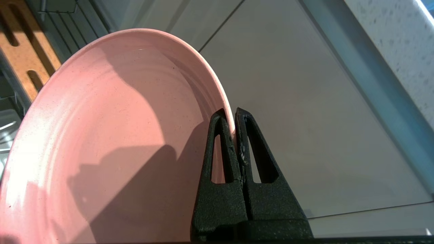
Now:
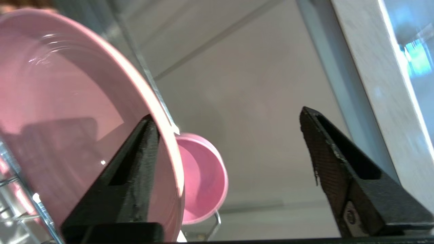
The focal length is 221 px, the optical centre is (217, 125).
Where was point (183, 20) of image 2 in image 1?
[177, 25]
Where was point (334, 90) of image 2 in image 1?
[344, 68]
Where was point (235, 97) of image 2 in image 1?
[237, 95]
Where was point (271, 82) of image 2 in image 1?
[271, 71]
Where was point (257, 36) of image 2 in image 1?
[247, 24]
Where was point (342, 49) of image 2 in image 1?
[343, 16]
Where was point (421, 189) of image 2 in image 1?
out of view
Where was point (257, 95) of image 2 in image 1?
[259, 89]
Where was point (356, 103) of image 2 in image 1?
[375, 80]
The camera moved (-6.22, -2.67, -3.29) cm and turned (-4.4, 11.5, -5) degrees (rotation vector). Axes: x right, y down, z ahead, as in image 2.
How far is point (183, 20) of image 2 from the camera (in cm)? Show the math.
In image 1: (177, 25)
Lens distortion: small
Corrected for the turn = (177, 25) rotated by (4.4, -11.5, 5) degrees = (137, -8)
Disparity in x = 137 − 183 = -46 px
Pixels from centre = 137 − 217 = -80 px
Depth = (focal length × move right − pixels from centre × move ahead) ÷ disparity = (221 × (-6.22) − (-80) × (-3.29)) ÷ (-46) = (-1374.62 − 263.2) ÷ (-46) = -1637.82 ÷ (-46) = 35.6 cm
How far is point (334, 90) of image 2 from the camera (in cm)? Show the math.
In image 1: (344, 68)
Lens distortion: small
Corrected for the turn = (344, 68) rotated by (4.4, -11.5, 5) degrees = (297, 64)
Disparity in x = 297 − 334 = -37 px
Pixels from centre = 297 − 217 = 80 px
Depth = (focal length × move right − pixels from centre × move ahead) ÷ disparity = (221 × (-6.22) − 80 × (-3.29)) ÷ (-37) = (-1374.62 − (-263.2)) ÷ (-37) = -1111.42 ÷ (-37) = 30.0 cm
